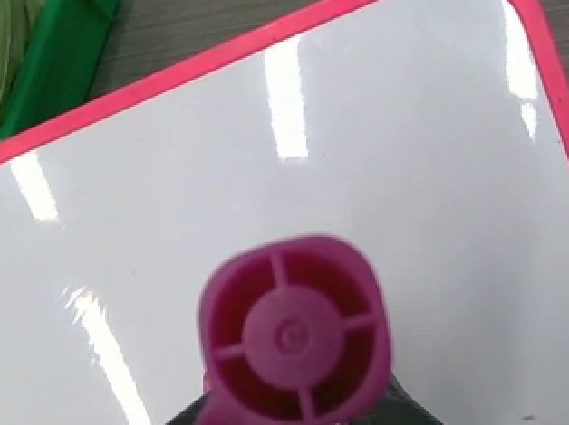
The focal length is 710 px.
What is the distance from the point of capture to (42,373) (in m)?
0.218

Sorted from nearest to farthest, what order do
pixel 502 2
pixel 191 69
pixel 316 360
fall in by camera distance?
pixel 316 360 < pixel 502 2 < pixel 191 69

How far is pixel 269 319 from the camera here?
0.225 ft

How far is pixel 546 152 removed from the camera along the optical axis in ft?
0.582

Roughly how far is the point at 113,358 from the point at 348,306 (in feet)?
0.512

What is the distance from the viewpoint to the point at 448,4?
0.181m

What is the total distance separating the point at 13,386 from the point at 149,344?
4.9cm

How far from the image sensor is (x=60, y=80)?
0.457 meters

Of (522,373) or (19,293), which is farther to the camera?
(19,293)

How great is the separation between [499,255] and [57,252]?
0.416 feet

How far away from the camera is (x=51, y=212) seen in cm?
21.3

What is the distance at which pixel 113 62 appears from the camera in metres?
0.500

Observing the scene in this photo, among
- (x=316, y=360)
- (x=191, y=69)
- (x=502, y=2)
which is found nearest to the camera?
(x=316, y=360)

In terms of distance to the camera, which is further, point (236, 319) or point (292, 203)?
point (292, 203)

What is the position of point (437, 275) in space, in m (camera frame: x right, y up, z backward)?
(0.041, -0.017, -0.187)

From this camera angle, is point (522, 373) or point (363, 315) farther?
point (522, 373)

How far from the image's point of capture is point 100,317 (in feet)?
0.692

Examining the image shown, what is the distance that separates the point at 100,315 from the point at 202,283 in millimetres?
34

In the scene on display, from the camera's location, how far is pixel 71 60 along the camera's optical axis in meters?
0.467

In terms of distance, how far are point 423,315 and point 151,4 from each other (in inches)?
15.32

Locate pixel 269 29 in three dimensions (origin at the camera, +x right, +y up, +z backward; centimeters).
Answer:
(-0.4, 4.8, -19.4)

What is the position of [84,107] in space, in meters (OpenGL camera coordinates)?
(-0.057, 0.030, -0.208)
